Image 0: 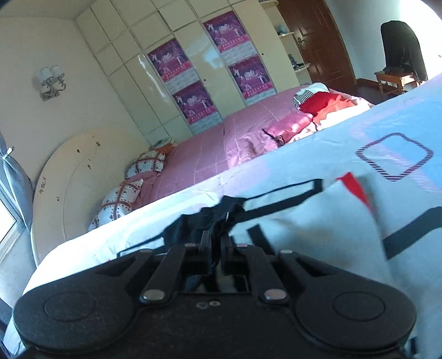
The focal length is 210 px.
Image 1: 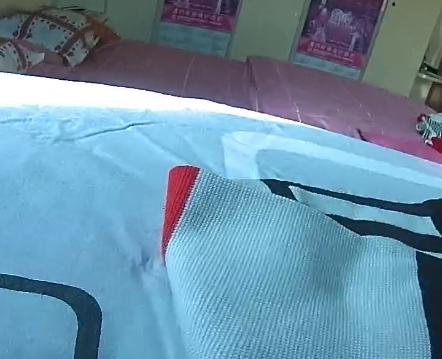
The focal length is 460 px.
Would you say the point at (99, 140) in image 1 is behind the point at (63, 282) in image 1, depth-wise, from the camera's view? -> yes
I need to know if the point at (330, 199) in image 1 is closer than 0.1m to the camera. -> no
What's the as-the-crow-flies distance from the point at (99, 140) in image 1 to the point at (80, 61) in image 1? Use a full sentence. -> As the crow flies, the point at (99, 140) in image 1 to the point at (80, 61) in image 1 is 1.30m.
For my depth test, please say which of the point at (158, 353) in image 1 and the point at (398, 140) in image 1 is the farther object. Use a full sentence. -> For the point at (158, 353) in image 1 versus the point at (398, 140) in image 1, the deeper object is the point at (398, 140) in image 1.
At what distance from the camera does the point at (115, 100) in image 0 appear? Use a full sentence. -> The distance from the camera to the point at (115, 100) in image 0 is 2.13m.
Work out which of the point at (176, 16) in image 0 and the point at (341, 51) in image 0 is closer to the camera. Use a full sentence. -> In the comparison between the point at (176, 16) in image 0 and the point at (341, 51) in image 0, the closer to the camera is the point at (176, 16) in image 0.
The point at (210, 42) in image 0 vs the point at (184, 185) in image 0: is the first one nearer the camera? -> no
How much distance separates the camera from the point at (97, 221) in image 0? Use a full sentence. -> The depth of the point at (97, 221) in image 0 is 1.15m.
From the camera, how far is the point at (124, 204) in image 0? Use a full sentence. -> The point at (124, 204) in image 0 lies at roughly 1.14m from the camera.
